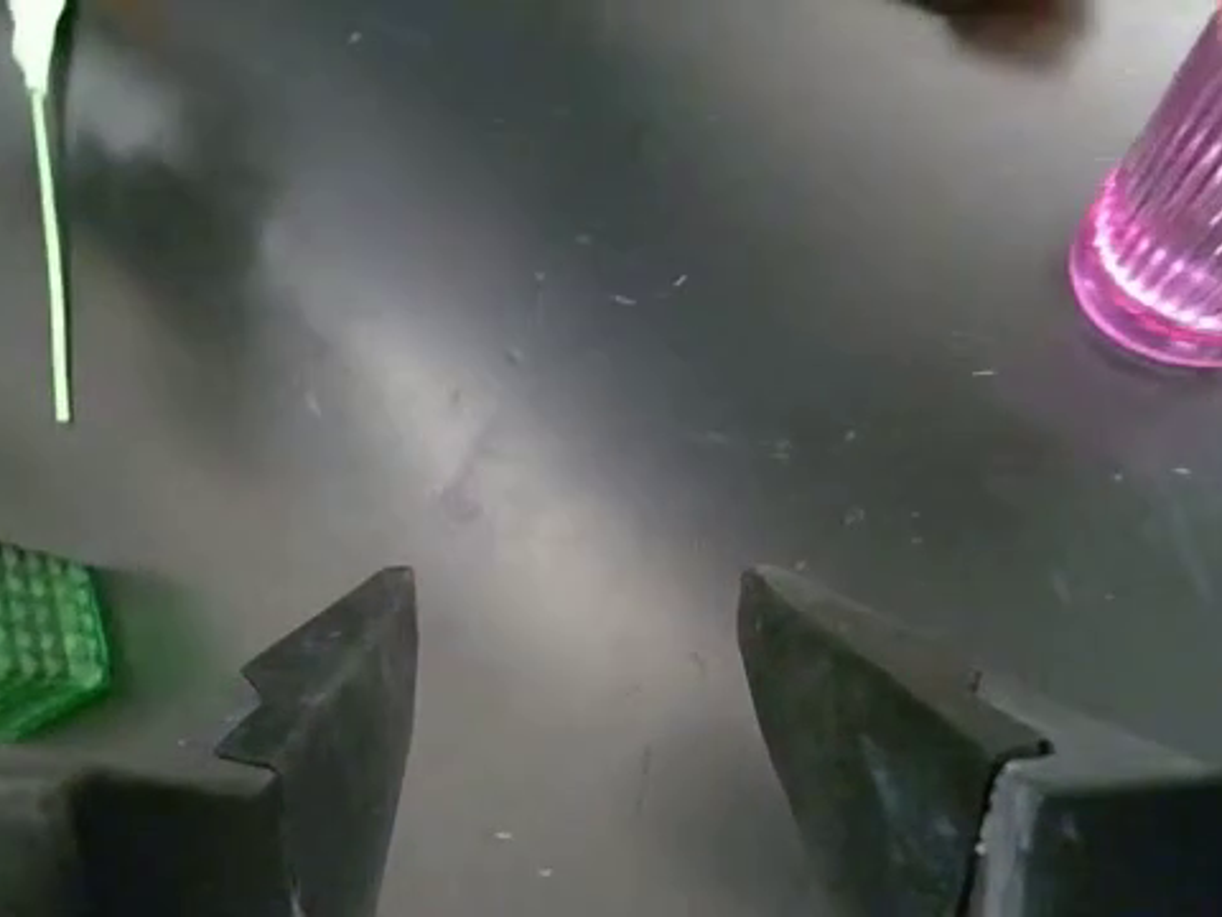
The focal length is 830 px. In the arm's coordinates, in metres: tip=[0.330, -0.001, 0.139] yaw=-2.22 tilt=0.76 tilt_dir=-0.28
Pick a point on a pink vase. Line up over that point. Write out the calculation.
Pink vase: pixel (1218, 217)
Going straight down, the gripper lands at: (717, 678)
Offset right in the picture ≈ 0.126 m
Offset up in the picture ≈ 0.096 m
Picture right, in the arm's axes = (cos(yaw), sin(yaw)) = (cos(-2.22), sin(-2.22)) = (-0.605, -0.797)
Picture up, in the arm's axes = (-sin(yaw), cos(yaw)) = (0.797, -0.605)
Move = offset right * picture right + offset up * picture up = 0.126 * (-0.605, -0.797) + 0.096 * (0.797, -0.605) = (0.000, -0.159) m
New position = tip + move = (0.330, -0.001) + (0.000, -0.159) = (0.330, -0.160) m
Distance to move = sqrt(0.000^2 + (-0.159)^2) = 0.159 m
Lined up before moving (within 0.02 m)? 0.159 >= 0.02, so no
